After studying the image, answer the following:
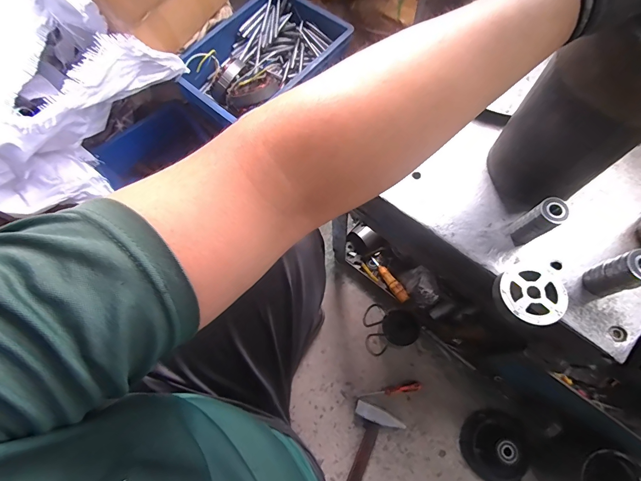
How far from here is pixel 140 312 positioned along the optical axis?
0.178m

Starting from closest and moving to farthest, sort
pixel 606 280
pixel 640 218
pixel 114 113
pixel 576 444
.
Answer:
pixel 606 280 → pixel 640 218 → pixel 576 444 → pixel 114 113

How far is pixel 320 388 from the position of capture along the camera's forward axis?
2.744 ft

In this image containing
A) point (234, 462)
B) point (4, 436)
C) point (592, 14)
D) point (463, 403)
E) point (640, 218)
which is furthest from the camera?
point (463, 403)

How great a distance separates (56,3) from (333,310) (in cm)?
89.5

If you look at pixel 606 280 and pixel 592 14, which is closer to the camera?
pixel 592 14

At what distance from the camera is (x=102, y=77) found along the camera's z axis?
2.252 ft

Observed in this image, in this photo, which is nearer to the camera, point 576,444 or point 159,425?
point 159,425

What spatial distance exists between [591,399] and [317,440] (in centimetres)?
55.1

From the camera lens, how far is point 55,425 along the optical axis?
0.172 m

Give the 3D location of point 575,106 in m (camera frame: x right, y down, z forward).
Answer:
(0.256, -0.135, 0.344)

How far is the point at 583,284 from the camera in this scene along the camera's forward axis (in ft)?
1.483

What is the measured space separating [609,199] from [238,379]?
1.924ft

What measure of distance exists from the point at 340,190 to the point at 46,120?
2.320ft

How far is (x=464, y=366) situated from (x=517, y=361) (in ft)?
0.652

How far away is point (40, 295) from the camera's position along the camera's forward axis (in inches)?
6.27

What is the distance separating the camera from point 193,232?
7.48 inches

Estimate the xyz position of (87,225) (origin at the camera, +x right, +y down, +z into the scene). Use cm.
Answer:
(-12.3, -0.8, 18.2)

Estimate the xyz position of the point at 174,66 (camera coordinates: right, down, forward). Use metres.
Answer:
(-0.347, -0.412, 0.813)

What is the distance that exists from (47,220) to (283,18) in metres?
0.998

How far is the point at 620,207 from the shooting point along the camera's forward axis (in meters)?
0.489

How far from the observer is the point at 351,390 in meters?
0.831

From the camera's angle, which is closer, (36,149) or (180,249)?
(180,249)
